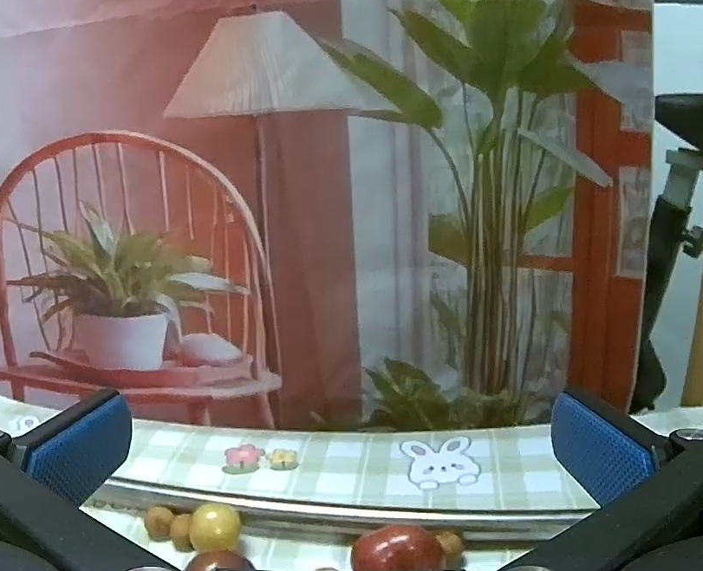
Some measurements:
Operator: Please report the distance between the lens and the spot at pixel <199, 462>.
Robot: 66.1 cm
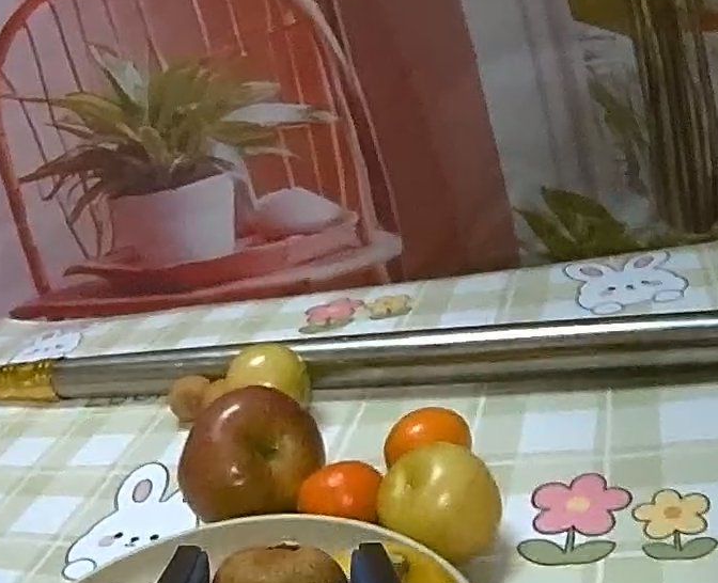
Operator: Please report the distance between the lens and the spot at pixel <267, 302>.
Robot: 62.3 cm
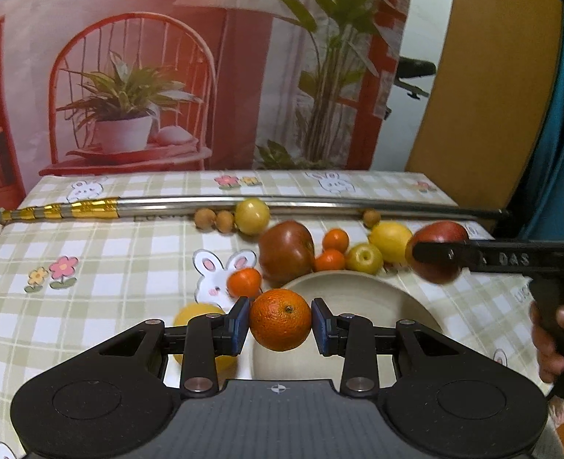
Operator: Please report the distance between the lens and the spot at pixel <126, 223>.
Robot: 33.7 cm
